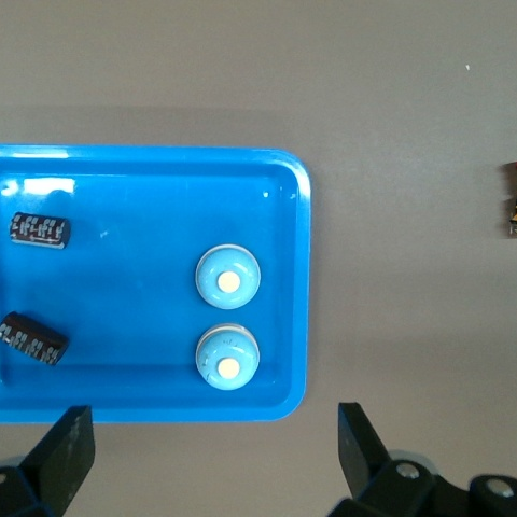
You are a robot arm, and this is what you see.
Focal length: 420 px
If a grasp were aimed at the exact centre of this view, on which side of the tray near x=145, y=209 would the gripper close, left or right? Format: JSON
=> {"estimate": "right"}
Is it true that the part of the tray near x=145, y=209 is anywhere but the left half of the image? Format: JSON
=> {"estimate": "no"}
